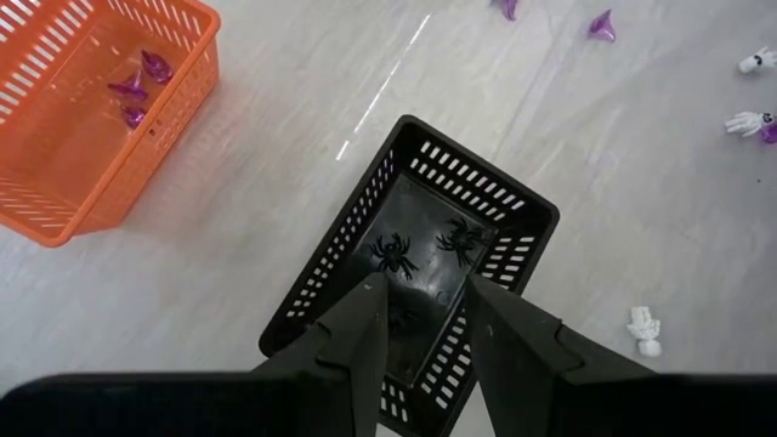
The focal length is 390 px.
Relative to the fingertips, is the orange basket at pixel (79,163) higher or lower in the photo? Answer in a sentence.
In the photo, the orange basket at pixel (79,163) appears higher than the fingertips.
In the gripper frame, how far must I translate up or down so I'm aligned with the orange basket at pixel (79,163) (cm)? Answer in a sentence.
The up/down offset of the orange basket at pixel (79,163) from the tool axis, in the gripper's own frame, is 0.6 centimetres up.
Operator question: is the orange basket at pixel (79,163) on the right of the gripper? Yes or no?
no
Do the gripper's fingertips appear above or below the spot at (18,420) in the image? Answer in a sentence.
The gripper's fingertips appear above the spot at (18,420) in the image.
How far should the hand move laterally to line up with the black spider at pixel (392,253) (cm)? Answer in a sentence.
Measured sideways from the fingers, the position of the black spider at pixel (392,253) is 1.0 centimetres left.
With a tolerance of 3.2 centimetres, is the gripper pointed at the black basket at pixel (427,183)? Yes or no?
yes
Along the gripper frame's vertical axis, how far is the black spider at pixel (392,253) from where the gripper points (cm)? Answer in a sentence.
The up/down offset of the black spider at pixel (392,253) from the tool axis, in gripper coordinates, is 5.6 centimetres down.
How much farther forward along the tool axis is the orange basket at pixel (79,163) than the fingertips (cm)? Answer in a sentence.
The approach depth from the fingertips to the orange basket at pixel (79,163) is about 15.1 centimetres.
